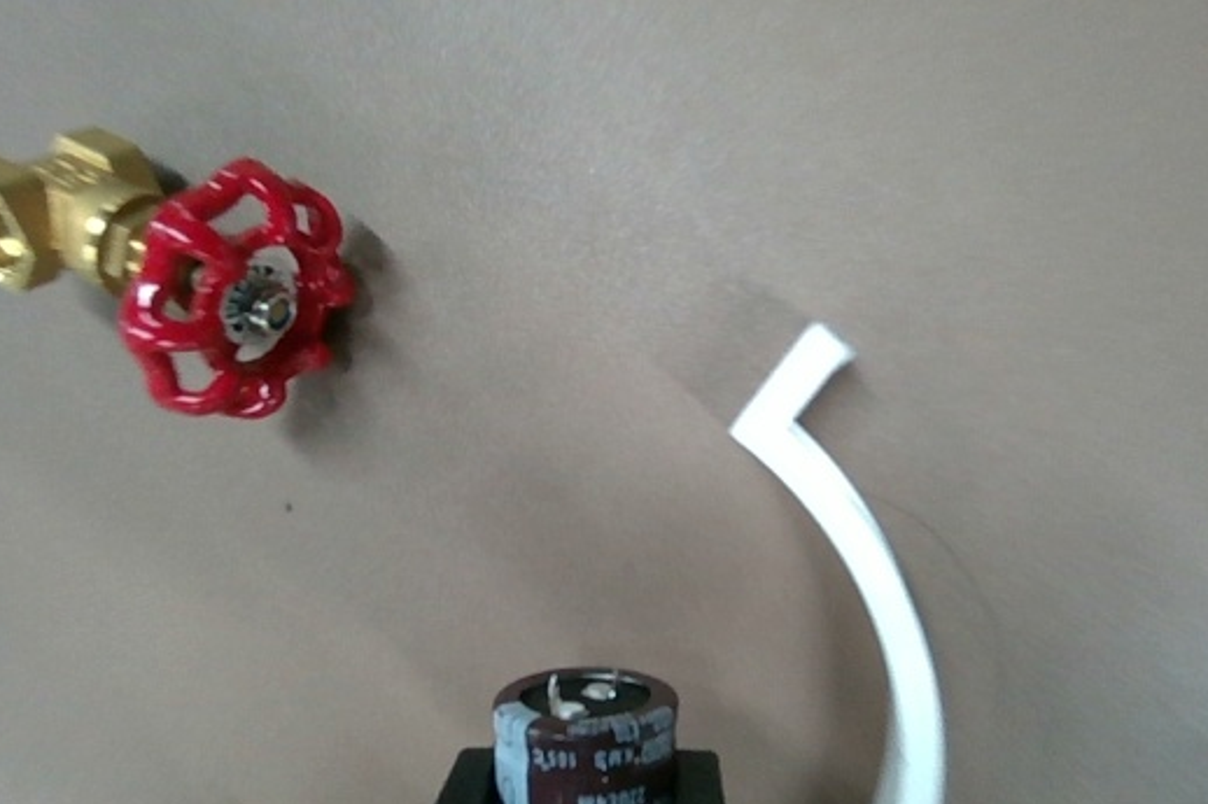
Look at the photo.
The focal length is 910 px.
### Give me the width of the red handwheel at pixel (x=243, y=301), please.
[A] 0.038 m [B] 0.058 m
[A]

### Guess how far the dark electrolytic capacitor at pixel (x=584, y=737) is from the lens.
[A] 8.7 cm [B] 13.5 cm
[B]

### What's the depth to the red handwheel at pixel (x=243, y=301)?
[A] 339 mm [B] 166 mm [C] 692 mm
[B]

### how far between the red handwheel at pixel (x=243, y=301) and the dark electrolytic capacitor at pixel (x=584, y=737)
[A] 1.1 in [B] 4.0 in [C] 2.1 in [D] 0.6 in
[B]

